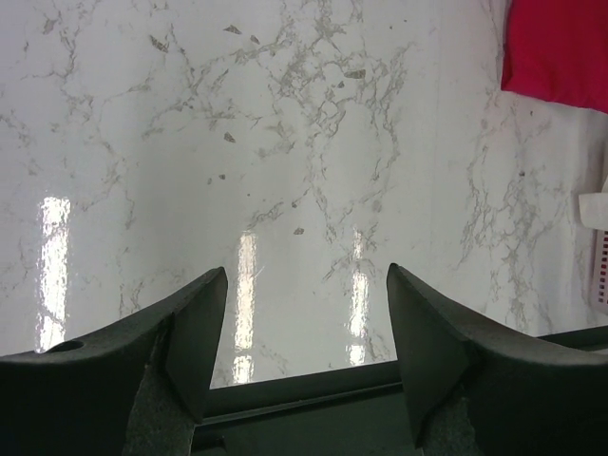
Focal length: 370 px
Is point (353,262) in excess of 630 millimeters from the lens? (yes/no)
No.
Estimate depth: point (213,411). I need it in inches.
~12.7 inches.
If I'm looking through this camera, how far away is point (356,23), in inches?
~14.5 inches.
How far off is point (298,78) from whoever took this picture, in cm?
~34.3 centimeters.
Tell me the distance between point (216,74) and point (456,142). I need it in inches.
~11.2 inches.
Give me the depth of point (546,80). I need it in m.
~0.473 meters.
